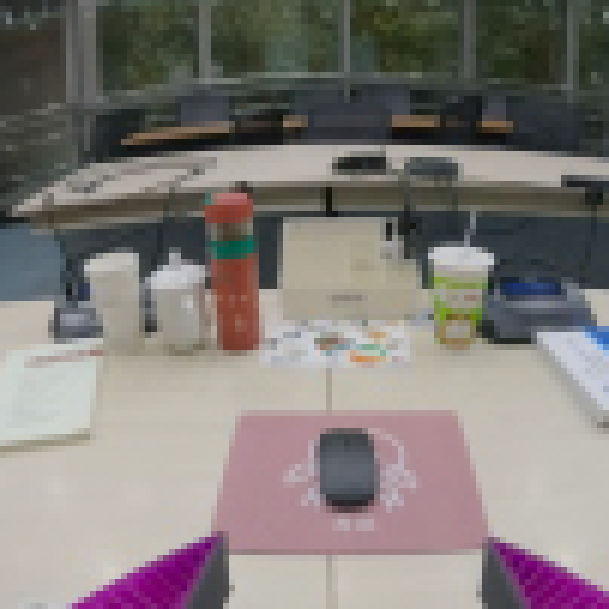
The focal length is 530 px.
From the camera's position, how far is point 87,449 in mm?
575

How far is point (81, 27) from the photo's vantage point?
4617 mm

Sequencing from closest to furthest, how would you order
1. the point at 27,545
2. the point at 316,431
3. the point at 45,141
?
the point at 27,545 → the point at 316,431 → the point at 45,141

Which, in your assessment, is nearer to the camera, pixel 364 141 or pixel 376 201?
pixel 376 201

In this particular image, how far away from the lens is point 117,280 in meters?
0.72

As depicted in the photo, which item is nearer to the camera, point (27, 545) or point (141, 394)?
point (27, 545)

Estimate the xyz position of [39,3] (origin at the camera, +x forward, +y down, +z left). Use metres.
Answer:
(4.403, -3.280, 2.924)

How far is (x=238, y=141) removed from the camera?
9.377 feet

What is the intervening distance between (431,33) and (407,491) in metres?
5.47

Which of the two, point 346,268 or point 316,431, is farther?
point 346,268

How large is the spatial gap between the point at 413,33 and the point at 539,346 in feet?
16.77

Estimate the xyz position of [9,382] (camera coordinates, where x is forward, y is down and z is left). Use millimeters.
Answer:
(700, 107, 449)

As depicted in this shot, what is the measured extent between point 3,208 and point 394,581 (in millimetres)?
6253

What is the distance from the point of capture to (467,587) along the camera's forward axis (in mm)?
384

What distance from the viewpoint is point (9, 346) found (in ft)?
2.70

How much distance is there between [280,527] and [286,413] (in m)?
0.18

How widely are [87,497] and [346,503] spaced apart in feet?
0.90

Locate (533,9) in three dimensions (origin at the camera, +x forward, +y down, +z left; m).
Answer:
(4.713, -3.311, -2.386)

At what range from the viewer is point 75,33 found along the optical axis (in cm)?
461.8

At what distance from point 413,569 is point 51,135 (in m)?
5.86

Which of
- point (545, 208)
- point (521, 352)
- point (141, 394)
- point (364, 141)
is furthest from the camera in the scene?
point (364, 141)

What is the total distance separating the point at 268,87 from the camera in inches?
200.36

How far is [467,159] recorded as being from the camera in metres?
2.15
